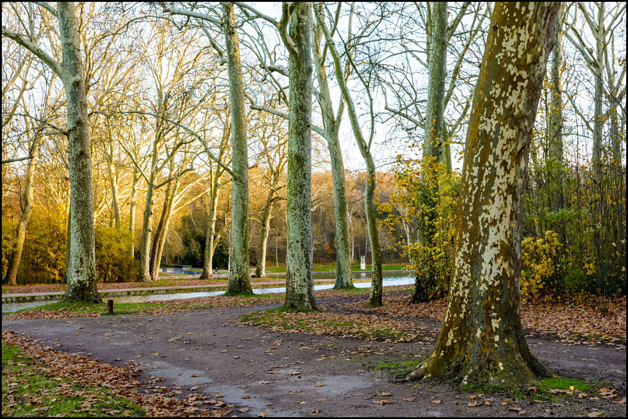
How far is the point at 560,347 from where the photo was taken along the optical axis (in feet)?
25.0

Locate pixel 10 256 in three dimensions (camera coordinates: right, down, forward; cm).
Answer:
(-1699, 264, 2656)

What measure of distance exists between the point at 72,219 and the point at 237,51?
831 cm

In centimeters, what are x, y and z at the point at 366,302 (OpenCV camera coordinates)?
(161, 287, 1461)

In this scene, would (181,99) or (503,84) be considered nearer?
(503,84)

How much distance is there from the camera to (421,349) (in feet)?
25.0

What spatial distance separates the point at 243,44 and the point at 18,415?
15038 mm

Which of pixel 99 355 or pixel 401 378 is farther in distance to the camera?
pixel 99 355

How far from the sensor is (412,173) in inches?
518

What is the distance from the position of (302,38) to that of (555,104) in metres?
8.57

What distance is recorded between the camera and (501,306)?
5258 mm

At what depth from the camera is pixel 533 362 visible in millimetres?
5367

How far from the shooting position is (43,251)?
91.9 feet

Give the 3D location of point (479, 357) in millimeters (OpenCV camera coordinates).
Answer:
(1838, 1637, 5262)

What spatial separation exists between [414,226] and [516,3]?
30.7 ft

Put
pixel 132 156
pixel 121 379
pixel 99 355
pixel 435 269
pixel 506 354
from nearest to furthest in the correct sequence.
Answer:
1. pixel 506 354
2. pixel 121 379
3. pixel 99 355
4. pixel 435 269
5. pixel 132 156

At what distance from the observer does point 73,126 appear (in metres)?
15.0

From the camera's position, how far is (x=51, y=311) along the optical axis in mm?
13664

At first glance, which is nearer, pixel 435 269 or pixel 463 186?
pixel 463 186

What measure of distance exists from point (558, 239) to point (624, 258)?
4.98 feet

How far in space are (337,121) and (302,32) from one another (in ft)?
27.0

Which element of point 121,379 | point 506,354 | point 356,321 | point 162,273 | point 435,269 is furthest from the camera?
point 162,273

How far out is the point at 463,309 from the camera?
215 inches
